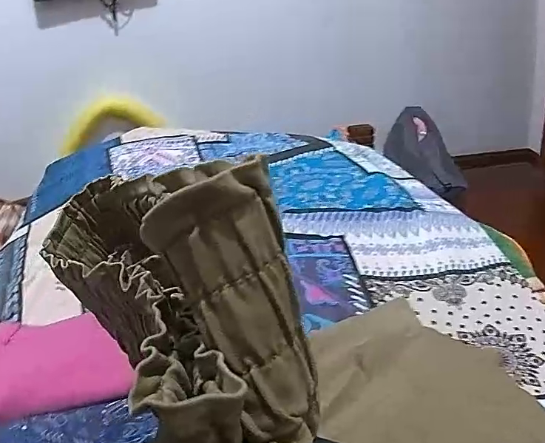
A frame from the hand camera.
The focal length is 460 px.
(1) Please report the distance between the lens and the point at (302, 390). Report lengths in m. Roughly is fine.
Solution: Roughly 0.10 m
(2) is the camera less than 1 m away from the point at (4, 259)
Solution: Yes
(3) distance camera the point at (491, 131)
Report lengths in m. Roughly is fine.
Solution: Roughly 2.18 m
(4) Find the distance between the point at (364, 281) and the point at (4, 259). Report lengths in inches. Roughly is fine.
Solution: Roughly 23 in
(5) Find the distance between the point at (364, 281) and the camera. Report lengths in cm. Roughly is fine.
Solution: Roughly 50 cm
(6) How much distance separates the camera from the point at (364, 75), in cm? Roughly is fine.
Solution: Roughly 183 cm
